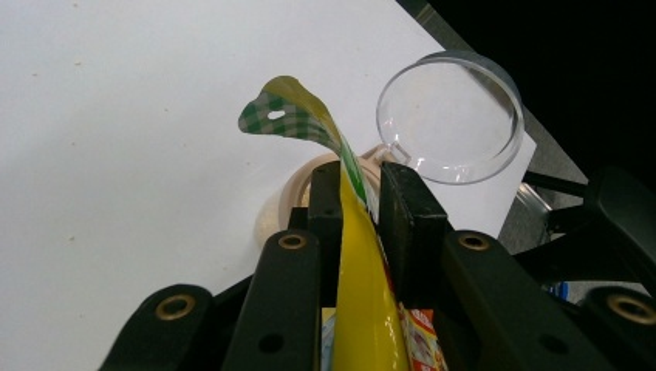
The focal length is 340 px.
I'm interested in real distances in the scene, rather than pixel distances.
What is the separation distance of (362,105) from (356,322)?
0.299 meters

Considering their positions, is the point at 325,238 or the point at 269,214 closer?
the point at 325,238

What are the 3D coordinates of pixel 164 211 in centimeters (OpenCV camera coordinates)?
(-12.2, 2.0, 25.1)

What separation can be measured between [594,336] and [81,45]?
33.8 centimetres

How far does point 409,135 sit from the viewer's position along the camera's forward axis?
8.02 inches

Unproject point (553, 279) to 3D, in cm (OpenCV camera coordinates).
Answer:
(33.2, 13.8, 48.7)

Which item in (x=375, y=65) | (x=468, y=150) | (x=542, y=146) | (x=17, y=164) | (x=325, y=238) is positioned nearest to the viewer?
(x=325, y=238)

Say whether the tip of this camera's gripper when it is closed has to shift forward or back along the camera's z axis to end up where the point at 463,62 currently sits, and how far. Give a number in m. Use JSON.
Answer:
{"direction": "forward", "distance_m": 0.046}

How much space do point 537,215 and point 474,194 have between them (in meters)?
1.293

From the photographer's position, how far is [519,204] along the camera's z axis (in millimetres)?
1417

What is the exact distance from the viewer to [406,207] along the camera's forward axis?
0.081 m

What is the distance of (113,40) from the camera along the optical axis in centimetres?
26.8

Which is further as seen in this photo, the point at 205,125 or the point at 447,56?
the point at 205,125

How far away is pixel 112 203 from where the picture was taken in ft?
0.785

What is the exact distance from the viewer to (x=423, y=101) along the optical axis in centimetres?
18.8

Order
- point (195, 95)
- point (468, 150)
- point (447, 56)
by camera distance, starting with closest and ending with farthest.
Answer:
point (447, 56)
point (468, 150)
point (195, 95)

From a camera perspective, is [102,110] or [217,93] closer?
[102,110]

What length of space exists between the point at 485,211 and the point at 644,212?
18.4 centimetres

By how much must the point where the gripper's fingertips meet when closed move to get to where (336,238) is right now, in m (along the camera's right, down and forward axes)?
(-0.008, 0.007, -0.028)

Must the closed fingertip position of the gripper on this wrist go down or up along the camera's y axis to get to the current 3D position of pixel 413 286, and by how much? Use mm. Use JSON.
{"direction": "down", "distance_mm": 19}

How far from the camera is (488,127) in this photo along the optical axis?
0.179m

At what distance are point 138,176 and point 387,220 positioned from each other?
222 mm

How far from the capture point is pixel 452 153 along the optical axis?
20.1 cm

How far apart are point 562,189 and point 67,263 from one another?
4.918 feet

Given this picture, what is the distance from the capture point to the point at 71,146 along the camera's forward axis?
0.238m

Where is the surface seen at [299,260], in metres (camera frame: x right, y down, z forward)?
(-0.006, 0.016, 0.069)

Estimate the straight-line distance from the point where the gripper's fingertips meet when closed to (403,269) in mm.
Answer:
35
